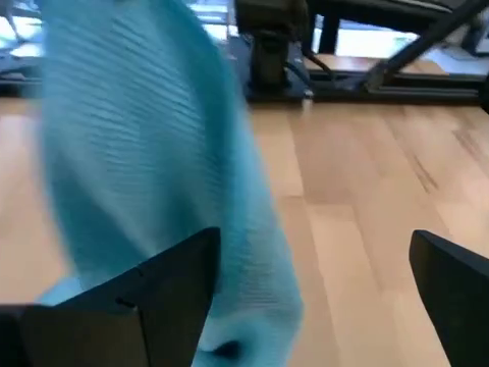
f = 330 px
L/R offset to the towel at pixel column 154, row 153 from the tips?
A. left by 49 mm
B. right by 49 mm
A.
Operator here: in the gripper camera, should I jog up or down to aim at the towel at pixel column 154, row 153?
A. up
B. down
A.
